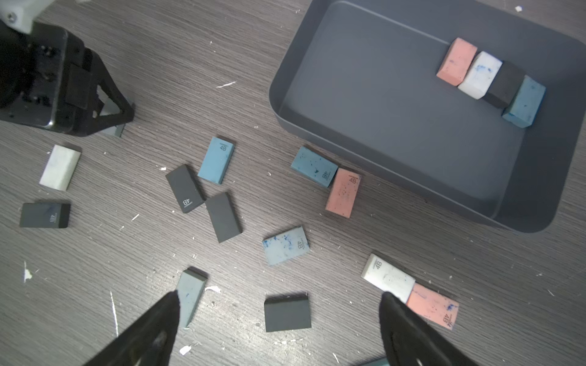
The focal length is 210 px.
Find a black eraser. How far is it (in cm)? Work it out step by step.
Position in the image: (287, 311)
Opposite edges: (264, 314), (310, 310)
Size in pixels = √((310 - 264)² + (314 - 310)²) = 46 px
Physical size ≈ 4.5 cm
Depth = focal length · physical size / size in pixels = 210 · 4.5 / 46 = 20.5 cm
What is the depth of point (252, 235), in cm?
22.0
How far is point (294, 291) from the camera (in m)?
0.210
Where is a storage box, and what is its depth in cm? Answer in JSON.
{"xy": [275, 95], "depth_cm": 21.3}
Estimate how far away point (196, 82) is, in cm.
24.9
